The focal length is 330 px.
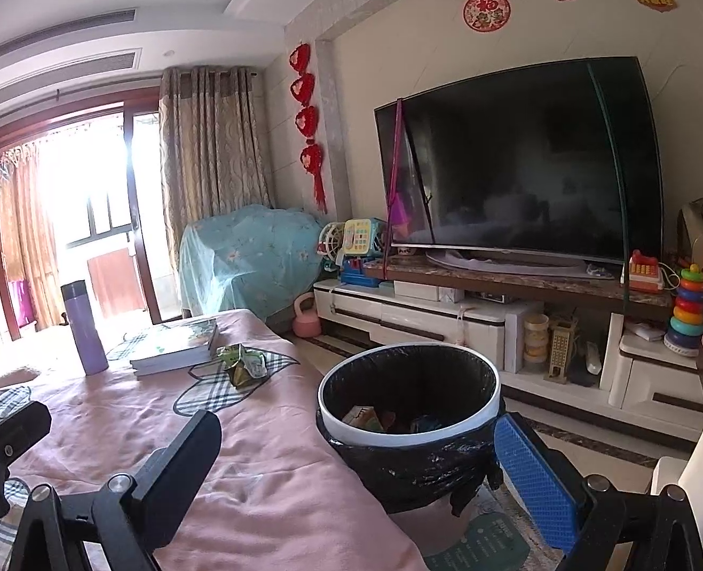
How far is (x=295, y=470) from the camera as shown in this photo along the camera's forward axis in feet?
0.826

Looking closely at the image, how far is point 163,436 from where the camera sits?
0.315m

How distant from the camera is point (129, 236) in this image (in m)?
3.216

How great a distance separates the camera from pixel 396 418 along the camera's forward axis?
0.422m

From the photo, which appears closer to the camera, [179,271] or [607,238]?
[607,238]

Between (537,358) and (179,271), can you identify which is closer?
(537,358)

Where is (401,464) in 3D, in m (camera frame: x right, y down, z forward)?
(0.042, 0.149, 0.244)

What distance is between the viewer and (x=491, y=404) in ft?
0.883

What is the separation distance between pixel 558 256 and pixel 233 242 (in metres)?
1.781

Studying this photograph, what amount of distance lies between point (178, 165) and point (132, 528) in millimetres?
2756

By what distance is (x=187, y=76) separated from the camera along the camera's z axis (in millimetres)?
2112

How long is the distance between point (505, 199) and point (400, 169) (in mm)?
525

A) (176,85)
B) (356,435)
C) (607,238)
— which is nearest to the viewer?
(356,435)

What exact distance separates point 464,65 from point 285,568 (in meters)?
1.694

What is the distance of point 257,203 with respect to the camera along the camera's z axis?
2698mm

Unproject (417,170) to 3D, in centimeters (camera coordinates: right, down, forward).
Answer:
(29.4, -52.7, 141.2)

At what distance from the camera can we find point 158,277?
2.391 metres

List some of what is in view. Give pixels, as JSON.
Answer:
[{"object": "trash bin", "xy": [408, 417]}]
